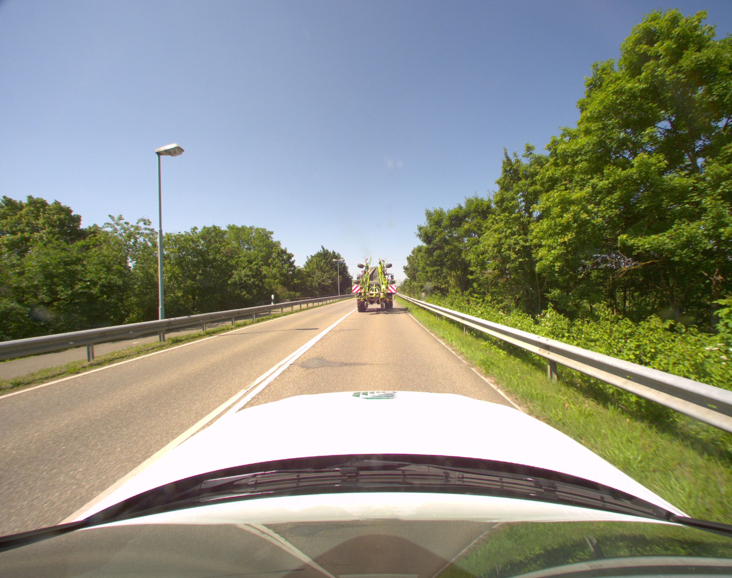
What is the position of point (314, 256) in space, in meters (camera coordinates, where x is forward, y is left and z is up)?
(66.08, 13.76, 7.45)

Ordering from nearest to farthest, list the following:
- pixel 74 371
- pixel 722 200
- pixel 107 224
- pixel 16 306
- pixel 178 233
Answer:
pixel 74 371 → pixel 722 200 → pixel 16 306 → pixel 107 224 → pixel 178 233

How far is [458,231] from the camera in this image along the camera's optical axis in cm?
1987

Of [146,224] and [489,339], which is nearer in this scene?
[489,339]

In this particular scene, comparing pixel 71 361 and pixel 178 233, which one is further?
pixel 178 233

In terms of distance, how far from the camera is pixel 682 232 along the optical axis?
19.0 feet

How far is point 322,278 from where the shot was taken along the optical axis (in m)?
54.5

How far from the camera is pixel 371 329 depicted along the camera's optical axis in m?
10.2

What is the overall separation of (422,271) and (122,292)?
33.3 meters

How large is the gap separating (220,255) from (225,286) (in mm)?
2721

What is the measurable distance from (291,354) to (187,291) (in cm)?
1377

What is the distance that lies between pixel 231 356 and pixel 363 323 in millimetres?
6303

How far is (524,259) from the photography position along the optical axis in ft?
37.9

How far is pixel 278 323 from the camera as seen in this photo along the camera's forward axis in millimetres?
12677

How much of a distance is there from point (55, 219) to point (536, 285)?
138 ft

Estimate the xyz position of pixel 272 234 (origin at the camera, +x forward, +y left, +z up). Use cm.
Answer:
(6218, 2230, 1184)

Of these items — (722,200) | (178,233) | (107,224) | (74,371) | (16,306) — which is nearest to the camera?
(74,371)

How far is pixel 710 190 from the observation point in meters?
5.86

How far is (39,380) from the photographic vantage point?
15.4ft

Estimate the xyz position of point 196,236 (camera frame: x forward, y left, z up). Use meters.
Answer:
(18.77, 11.94, 3.43)

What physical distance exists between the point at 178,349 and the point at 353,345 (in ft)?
15.2

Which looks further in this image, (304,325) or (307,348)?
(304,325)

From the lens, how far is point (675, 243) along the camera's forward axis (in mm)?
6008
